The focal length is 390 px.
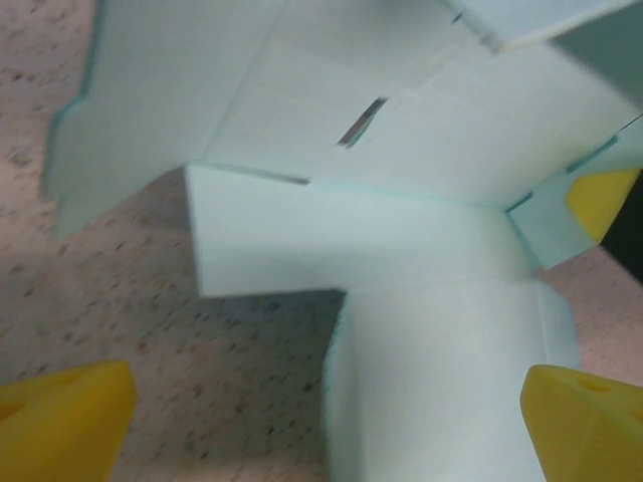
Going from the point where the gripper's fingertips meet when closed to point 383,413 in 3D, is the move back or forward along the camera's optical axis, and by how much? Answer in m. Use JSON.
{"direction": "forward", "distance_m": 0.033}

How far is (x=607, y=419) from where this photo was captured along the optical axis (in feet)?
0.217

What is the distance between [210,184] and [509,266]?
162 millimetres

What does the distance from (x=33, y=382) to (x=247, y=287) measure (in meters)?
0.048

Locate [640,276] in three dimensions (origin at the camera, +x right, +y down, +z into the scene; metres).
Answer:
(0.129, 0.015, 0.157)

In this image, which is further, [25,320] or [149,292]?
[149,292]

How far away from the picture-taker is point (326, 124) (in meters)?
0.107

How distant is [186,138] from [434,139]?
0.083 m

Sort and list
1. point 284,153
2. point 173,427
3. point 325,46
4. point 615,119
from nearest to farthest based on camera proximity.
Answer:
point 325,46, point 284,153, point 173,427, point 615,119

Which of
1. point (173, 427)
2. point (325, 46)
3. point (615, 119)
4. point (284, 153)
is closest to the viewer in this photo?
point (325, 46)

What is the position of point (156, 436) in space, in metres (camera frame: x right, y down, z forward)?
(-0.055, 0.065, 0.129)

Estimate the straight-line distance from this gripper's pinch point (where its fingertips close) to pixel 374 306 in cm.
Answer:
4.2

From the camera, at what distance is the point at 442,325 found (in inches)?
5.98

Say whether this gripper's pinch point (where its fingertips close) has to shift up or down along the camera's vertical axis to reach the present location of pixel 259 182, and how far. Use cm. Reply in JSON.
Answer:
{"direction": "up", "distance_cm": 5.1}

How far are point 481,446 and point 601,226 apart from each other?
0.107 meters

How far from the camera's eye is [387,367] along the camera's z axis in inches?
5.06

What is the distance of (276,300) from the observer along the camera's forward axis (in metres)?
0.169

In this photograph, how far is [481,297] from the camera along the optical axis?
175 mm

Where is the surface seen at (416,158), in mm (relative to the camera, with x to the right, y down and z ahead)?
(34, -30, 140)

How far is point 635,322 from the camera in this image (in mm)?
355

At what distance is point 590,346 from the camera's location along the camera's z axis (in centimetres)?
29.9

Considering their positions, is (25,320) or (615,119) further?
(615,119)

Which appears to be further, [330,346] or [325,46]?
[330,346]

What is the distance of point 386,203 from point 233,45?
9.1 centimetres

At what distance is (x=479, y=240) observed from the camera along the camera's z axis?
19.0 centimetres

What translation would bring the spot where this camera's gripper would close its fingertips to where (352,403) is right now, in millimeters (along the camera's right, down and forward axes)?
(8, 17, 29)

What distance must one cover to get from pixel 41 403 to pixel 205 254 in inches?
1.70
